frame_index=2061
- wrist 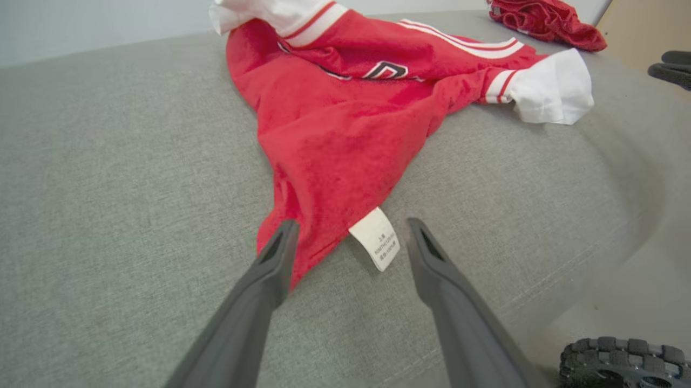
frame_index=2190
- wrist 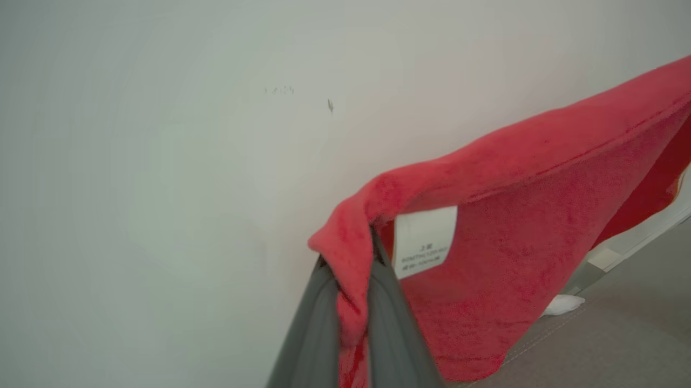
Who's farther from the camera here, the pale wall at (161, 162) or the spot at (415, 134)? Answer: The spot at (415, 134)
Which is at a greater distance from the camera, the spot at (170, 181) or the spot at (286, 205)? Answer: The spot at (286, 205)
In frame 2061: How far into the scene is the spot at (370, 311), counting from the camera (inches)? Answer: 6.0 in
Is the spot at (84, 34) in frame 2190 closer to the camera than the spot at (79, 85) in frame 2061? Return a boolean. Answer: True
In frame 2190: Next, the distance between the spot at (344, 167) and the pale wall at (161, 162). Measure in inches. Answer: 5.1 in
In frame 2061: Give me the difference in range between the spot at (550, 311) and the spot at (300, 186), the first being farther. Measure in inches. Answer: 1.3 in
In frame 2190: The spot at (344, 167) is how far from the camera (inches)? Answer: 8.5 in
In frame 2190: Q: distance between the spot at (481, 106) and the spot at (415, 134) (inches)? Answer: 2.7 in
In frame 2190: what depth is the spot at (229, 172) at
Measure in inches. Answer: 7.5 in
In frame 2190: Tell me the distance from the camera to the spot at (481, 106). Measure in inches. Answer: 9.2 in
